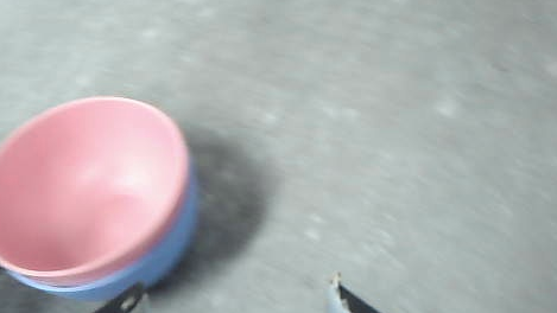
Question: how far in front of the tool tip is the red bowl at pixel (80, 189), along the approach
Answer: Approximately 288 millimetres

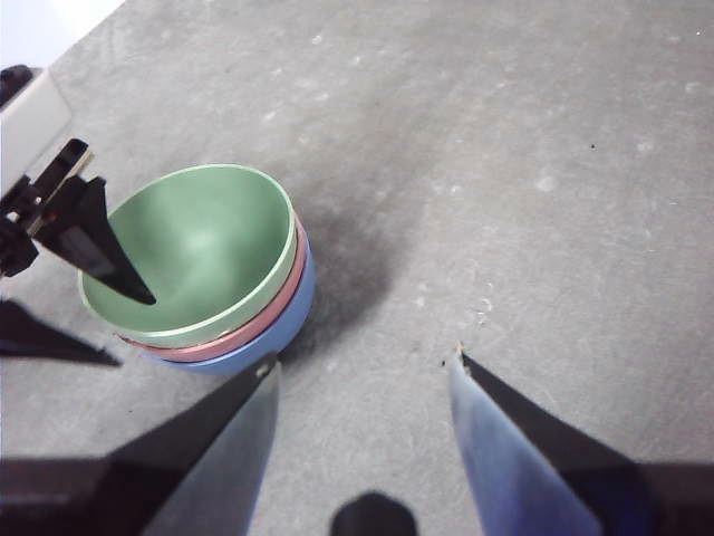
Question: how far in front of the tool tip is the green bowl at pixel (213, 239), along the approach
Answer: Approximately 286 millimetres

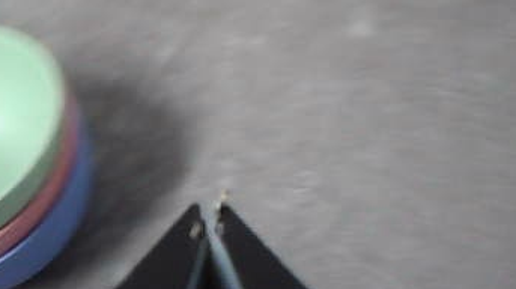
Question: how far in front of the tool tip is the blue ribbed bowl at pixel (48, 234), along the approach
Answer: Approximately 207 millimetres

